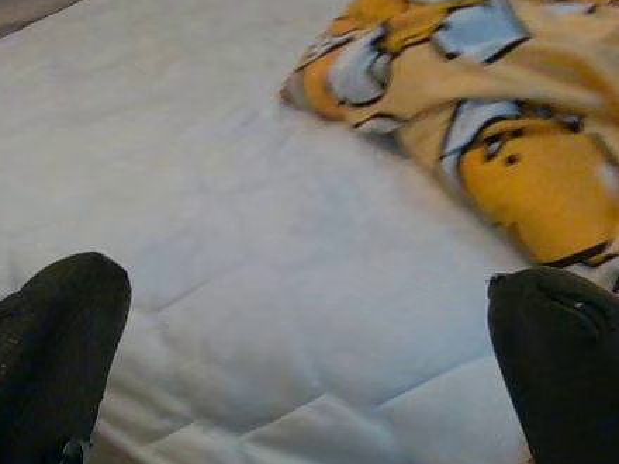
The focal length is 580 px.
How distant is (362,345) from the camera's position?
0.366 metres

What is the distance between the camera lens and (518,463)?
0.307 metres

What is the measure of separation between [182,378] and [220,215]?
0.472 ft

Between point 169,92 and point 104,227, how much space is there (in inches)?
11.25

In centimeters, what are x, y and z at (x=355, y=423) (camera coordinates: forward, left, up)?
(35.6, -2.8, -11.9)

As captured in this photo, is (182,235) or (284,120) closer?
(182,235)

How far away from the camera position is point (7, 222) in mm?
548

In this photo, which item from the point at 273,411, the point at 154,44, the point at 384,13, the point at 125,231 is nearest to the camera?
the point at 273,411

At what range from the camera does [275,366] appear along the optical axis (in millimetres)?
382

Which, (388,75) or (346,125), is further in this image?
(346,125)

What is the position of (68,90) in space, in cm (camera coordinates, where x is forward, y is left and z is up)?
(80.7, 34.8, 20.3)

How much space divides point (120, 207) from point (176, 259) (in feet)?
0.355

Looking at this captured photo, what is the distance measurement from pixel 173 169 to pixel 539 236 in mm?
348

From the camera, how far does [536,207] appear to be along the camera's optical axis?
0.365 m

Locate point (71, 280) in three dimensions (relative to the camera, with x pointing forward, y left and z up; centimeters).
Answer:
(8.4, 3.6, -0.7)

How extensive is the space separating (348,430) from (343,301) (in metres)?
0.083

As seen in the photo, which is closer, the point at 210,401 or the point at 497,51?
the point at 210,401

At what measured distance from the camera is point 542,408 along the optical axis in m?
0.086

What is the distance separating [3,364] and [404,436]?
313 mm

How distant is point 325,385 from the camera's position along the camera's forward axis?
36.6 centimetres

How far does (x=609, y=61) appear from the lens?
0.436 metres

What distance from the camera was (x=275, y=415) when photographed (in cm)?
38.0

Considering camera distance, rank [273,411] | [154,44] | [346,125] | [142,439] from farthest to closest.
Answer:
[154,44] > [346,125] > [142,439] > [273,411]
